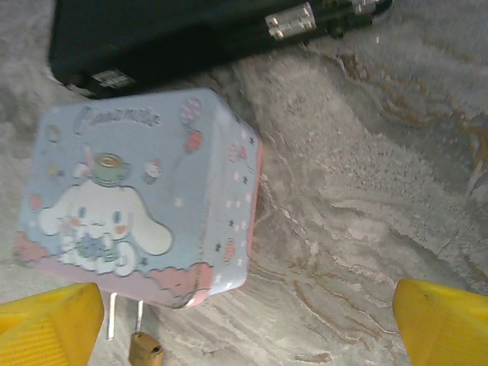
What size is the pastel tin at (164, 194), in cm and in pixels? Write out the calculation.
Physical size ≈ 18.1 cm
Opposite edges: (31, 174), (254, 208)
Size in the image = √((254 − 31)² + (208 − 174)²) = 226 px
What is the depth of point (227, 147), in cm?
18.4
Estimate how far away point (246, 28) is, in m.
0.211
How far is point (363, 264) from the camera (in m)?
0.194
